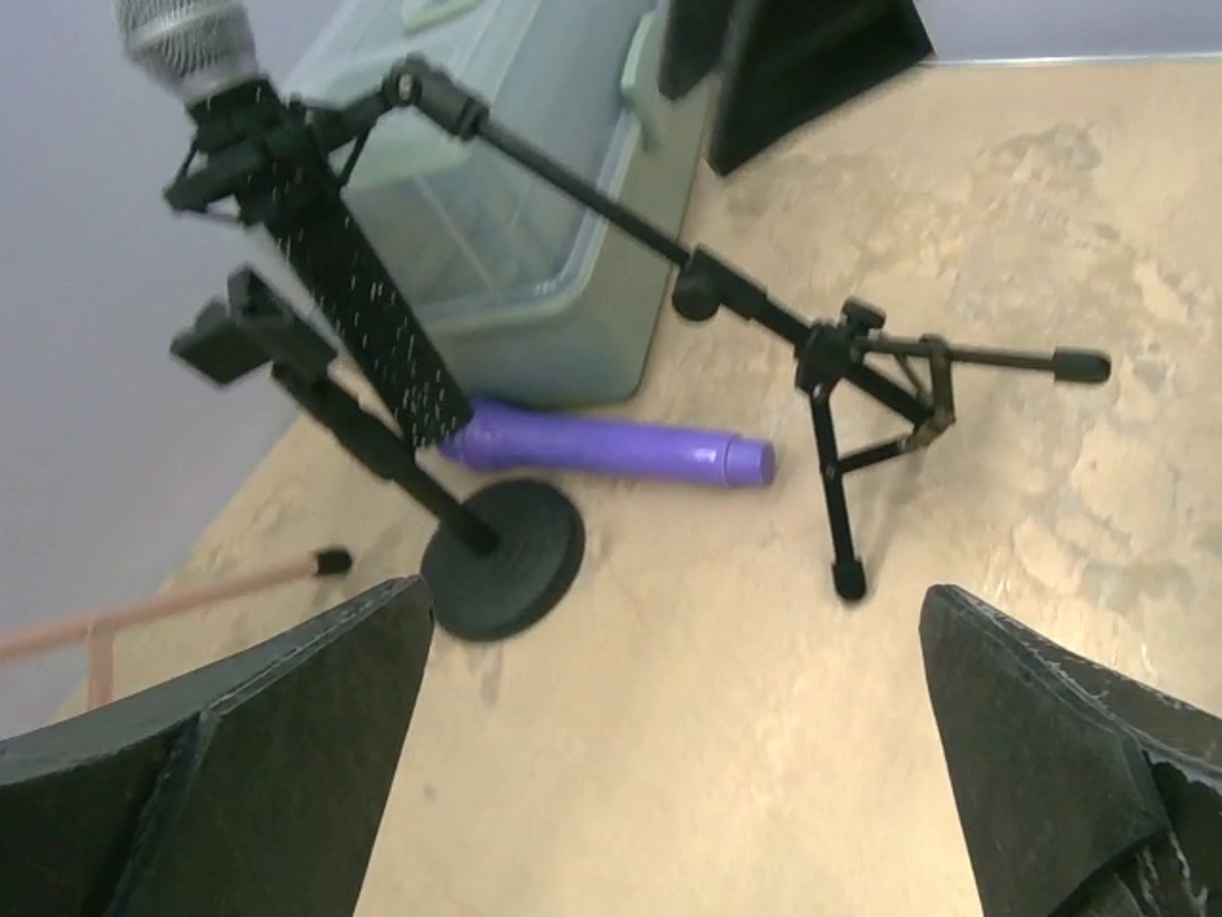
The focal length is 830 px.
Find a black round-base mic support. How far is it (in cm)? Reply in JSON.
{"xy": [505, 553], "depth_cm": 49.5}
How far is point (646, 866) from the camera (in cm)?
38.1
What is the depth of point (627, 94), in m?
0.53
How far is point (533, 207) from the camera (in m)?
0.45
